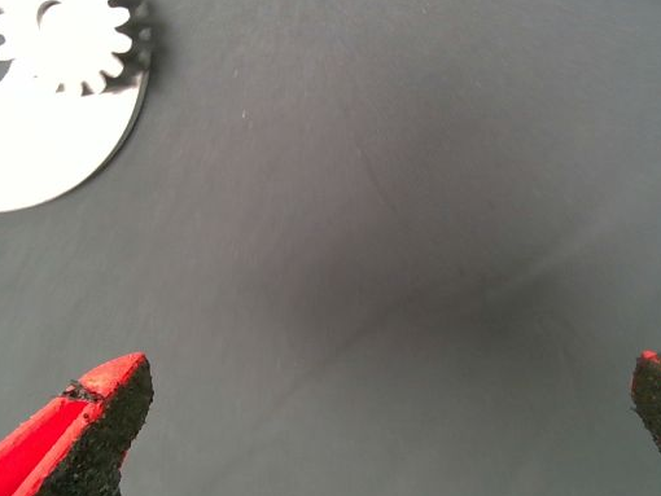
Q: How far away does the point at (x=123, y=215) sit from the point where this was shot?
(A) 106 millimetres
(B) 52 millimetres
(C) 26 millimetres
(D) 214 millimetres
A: D
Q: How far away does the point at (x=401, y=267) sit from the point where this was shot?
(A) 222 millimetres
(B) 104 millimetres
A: A
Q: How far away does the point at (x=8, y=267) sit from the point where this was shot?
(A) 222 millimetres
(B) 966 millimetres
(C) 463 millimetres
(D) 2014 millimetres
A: A
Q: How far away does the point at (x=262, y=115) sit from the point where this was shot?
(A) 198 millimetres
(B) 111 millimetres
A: A
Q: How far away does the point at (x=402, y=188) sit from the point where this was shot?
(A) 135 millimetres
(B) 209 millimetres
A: B
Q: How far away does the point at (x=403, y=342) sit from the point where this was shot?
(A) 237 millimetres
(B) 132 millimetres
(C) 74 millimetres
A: A
